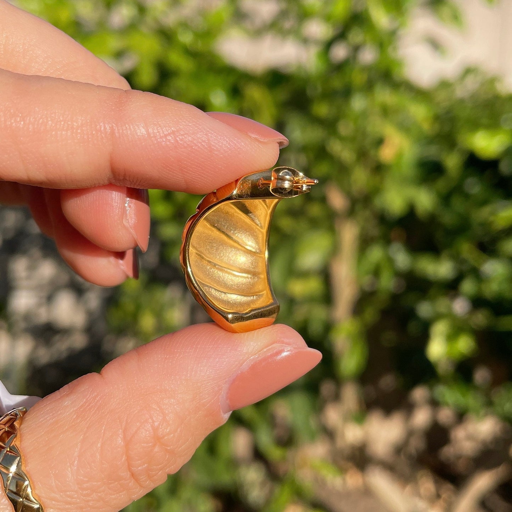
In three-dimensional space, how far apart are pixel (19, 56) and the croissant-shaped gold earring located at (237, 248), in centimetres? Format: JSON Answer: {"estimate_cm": 4.8}
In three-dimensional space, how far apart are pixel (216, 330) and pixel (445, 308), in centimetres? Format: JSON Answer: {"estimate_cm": 5.7}
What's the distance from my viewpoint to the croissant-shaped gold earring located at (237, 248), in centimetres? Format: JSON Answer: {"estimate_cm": 10.7}
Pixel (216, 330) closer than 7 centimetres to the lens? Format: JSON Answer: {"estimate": false}
